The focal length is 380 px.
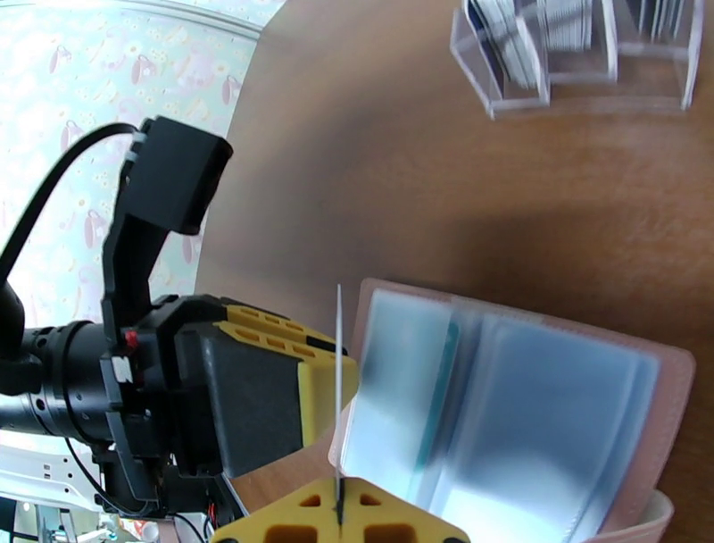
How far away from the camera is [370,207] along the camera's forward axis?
210mm

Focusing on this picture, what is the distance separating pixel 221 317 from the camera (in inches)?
6.23

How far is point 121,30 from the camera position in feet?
1.501

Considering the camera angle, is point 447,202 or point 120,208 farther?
point 447,202

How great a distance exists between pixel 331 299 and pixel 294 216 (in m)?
0.094

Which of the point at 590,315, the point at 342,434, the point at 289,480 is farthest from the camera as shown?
the point at 289,480

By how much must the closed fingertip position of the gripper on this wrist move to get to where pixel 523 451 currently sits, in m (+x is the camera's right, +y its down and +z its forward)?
(0.058, 0.006, 0.023)

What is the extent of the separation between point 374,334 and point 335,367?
50 millimetres

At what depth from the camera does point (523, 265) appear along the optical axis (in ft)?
0.419

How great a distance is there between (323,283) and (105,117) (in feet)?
1.926

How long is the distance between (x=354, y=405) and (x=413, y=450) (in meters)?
0.050

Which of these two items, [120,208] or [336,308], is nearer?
[120,208]

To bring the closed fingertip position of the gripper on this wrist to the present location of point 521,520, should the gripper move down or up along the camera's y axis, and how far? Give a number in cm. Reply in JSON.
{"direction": "down", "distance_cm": 3.3}

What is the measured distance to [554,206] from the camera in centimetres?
11.8

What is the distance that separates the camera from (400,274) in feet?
0.599

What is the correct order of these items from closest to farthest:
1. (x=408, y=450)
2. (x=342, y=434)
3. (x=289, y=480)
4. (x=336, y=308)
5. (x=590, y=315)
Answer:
1. (x=590, y=315)
2. (x=408, y=450)
3. (x=342, y=434)
4. (x=336, y=308)
5. (x=289, y=480)

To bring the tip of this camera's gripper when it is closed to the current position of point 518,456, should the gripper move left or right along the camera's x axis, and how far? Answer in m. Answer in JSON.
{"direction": "right", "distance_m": 0.057}

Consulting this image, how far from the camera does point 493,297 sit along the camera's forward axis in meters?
0.137

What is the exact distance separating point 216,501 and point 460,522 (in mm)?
349

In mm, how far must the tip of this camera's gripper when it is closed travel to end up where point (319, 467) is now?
145

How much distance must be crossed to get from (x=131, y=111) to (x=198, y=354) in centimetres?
63.3

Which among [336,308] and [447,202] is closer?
[447,202]

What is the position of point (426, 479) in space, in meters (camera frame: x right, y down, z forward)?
(0.031, 0.078, 0.143)

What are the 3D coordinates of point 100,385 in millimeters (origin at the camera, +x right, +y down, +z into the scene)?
(-101, 36, 122)

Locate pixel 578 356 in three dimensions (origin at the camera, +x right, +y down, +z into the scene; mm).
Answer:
(72, 20, 102)

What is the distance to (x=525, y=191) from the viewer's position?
12.9 centimetres

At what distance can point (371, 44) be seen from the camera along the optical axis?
23.3 cm
